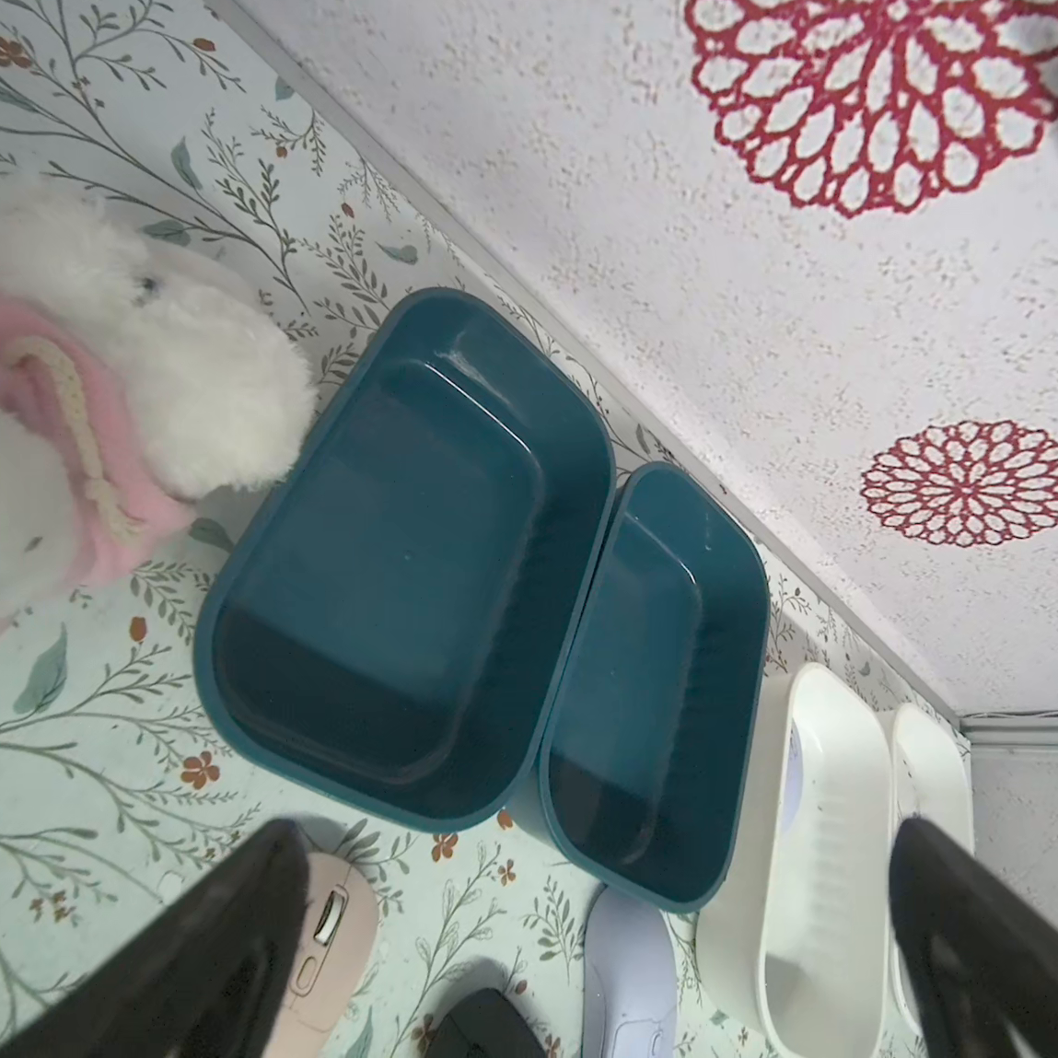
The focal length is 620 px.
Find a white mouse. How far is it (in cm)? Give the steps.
Position in the image: (627, 948)
Edge pixels: (585, 973), (676, 974)
Apparent size = sqrt((676 - 585)^2 + (974 - 973)^2) = 91 px
Real size ≈ 5.6 cm
Depth = focal length * real size / apparent size = 620 * 5.6 / 91 = 38.2 cm
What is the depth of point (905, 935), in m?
0.086
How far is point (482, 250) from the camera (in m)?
0.447
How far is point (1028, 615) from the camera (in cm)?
66.1
